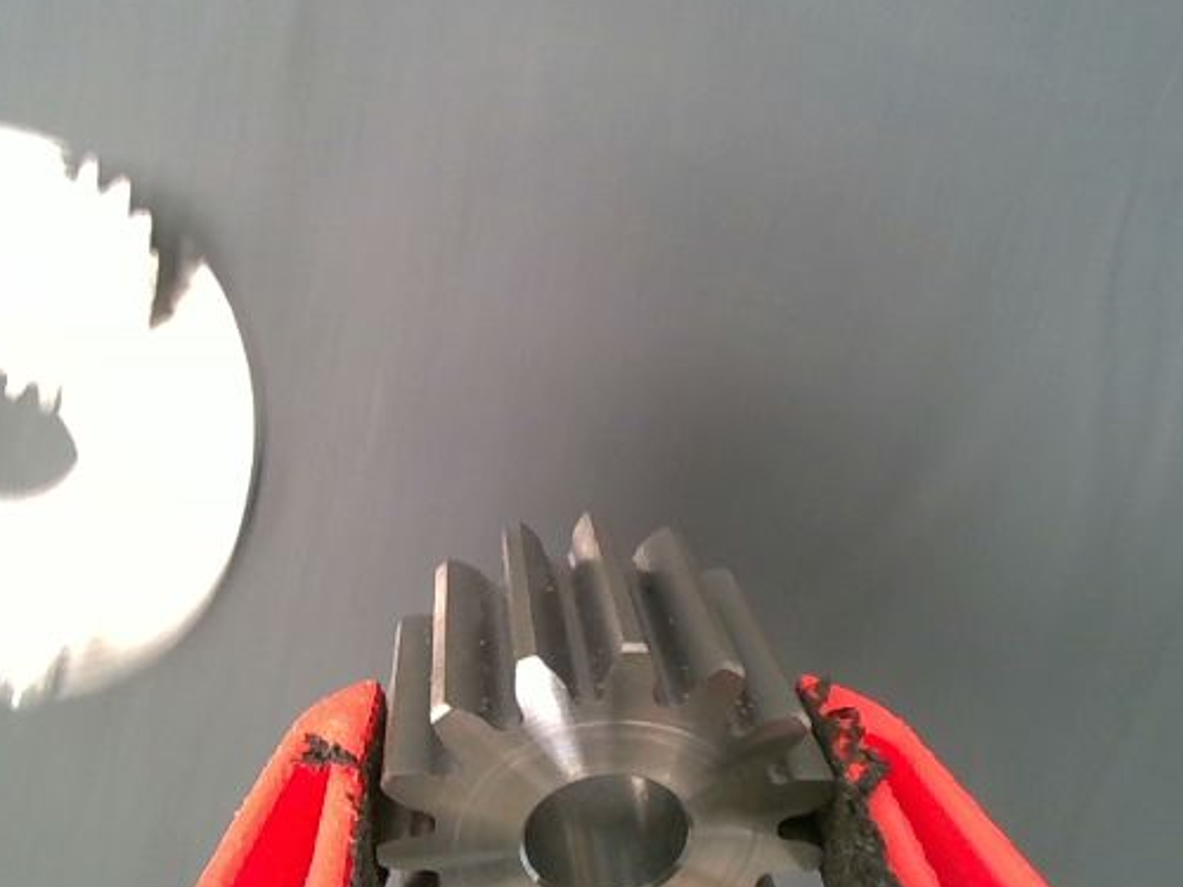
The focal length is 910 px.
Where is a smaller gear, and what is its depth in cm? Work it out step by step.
Pixel: (595, 800)
Edges: (389, 736), (830, 772)
Span in pixels = √((830 − 389)² + (772 − 736)²) = 442 px
Physical span ≈ 4.0 cm
Depth = focal length × physical span ÷ span in pixels = 910 × 4.0 ÷ 442 = 8.2 cm
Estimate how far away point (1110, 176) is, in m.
0.223
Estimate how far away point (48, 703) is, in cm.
25.6
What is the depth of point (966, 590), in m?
0.247
